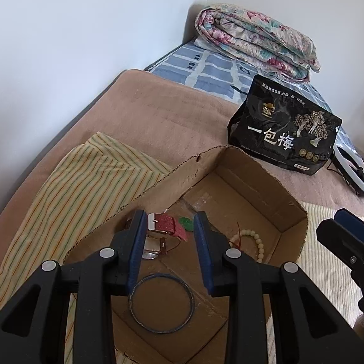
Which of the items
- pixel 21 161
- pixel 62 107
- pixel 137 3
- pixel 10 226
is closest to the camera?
pixel 10 226

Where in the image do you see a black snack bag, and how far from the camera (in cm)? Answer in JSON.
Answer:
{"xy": [285, 132], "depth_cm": 33.4}

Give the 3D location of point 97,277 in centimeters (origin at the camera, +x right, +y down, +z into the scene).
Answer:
(-3.2, 3.8, 6.4)

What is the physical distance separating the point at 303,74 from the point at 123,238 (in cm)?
120.6

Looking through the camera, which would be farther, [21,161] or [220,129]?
[220,129]

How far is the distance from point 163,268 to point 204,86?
1.710 ft

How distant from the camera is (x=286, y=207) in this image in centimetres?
24.8

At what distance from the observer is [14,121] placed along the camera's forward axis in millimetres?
178

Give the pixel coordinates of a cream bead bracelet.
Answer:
(250,242)

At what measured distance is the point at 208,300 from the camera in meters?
0.192

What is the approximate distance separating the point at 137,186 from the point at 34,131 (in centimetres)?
18.5

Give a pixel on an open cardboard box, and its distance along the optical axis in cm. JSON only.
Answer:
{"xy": [259, 169], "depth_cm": 25.5}

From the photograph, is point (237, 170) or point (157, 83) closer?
point (237, 170)

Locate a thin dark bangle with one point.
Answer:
[162,303]

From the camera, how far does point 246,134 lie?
34.0 cm

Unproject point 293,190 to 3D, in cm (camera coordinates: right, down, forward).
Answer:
(22.2, 2.1, 34.2)

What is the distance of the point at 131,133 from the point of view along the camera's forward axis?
321mm

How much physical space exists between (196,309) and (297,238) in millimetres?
152

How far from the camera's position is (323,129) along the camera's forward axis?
31.9cm

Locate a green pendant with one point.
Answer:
(186, 222)

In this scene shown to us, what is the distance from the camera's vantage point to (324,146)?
0.332 meters

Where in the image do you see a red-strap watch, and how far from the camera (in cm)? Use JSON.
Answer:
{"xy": [166, 225], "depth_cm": 17.7}

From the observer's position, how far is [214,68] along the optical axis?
68.3cm
